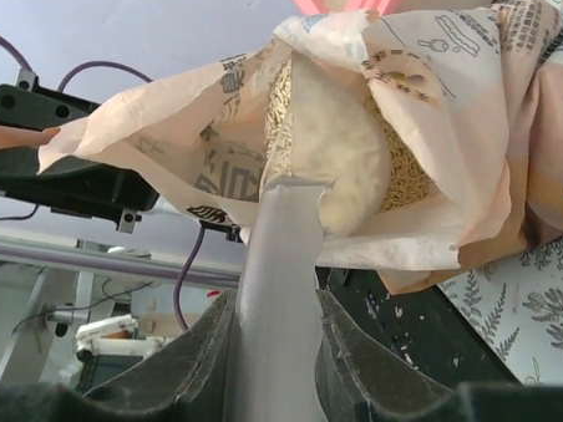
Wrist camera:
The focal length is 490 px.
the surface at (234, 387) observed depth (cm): 10.4
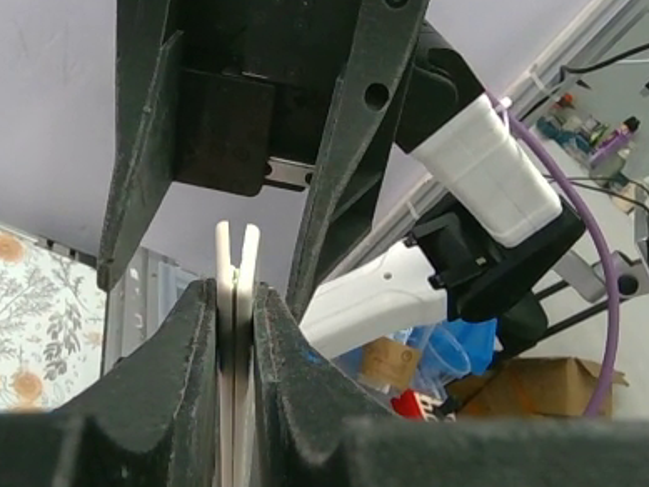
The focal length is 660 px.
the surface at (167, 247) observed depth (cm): 83.7
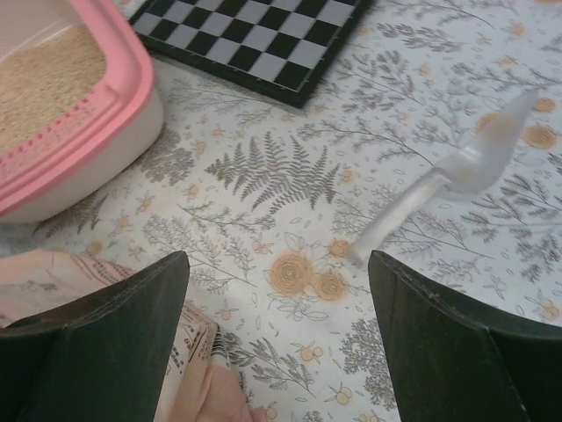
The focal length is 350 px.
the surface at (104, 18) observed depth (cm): 37.8
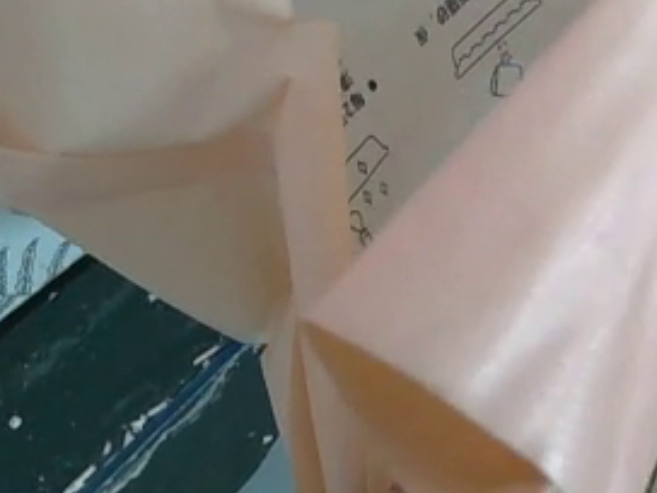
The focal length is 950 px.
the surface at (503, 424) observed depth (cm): 8.8
